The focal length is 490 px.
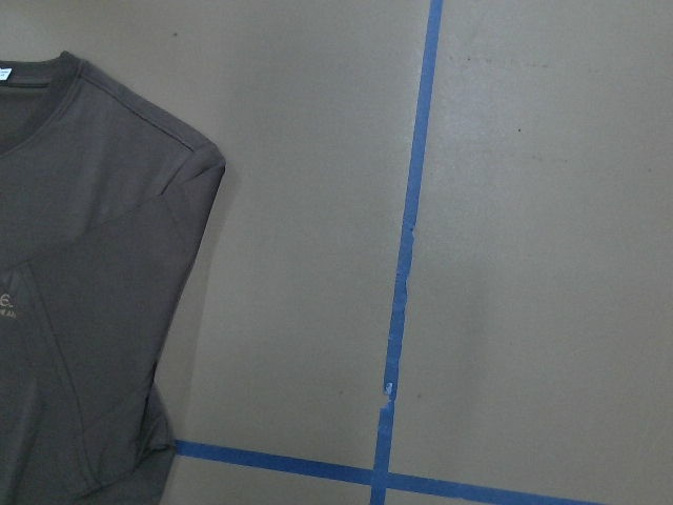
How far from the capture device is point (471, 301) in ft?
1.15

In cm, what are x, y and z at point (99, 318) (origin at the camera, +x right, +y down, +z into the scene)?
(-17.8, 5.0, 36.2)

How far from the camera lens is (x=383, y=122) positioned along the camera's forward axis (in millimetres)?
385

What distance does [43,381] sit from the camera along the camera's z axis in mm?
353

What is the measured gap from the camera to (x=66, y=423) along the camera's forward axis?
346mm

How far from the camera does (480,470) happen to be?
32.6 cm

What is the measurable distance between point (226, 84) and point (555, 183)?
10.71 inches

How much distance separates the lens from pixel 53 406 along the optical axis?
34.9 cm

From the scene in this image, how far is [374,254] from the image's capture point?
36.2cm

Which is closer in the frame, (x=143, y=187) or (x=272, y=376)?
(x=272, y=376)

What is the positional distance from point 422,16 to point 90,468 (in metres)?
0.43

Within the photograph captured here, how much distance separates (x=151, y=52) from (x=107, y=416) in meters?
0.29

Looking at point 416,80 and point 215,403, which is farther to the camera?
point 416,80

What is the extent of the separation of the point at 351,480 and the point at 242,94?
0.998 feet

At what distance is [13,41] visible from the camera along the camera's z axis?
42.0 cm

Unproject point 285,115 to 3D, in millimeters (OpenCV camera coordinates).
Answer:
(-42, -109, 391)

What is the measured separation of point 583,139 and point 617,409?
199 millimetres

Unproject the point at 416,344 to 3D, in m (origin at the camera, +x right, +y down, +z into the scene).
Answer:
(0.056, 0.067, 0.346)

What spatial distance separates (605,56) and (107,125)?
405mm

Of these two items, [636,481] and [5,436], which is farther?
[5,436]

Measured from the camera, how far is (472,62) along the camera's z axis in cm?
39.3
